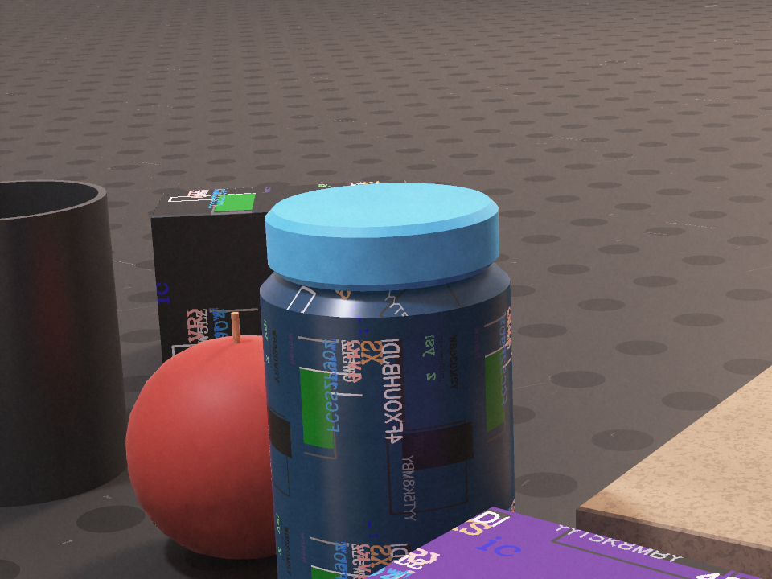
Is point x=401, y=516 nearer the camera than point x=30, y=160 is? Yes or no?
Yes.

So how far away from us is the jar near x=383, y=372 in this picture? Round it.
The depth is 14 inches.

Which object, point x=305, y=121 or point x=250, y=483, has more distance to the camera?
Point x=305, y=121 is deeper.

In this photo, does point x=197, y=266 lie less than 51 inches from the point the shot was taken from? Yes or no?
Yes.

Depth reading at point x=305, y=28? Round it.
Roughly 98 inches.

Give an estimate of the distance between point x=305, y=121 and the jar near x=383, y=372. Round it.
Looks like 45 inches.

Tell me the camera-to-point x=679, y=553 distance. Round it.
16 inches.

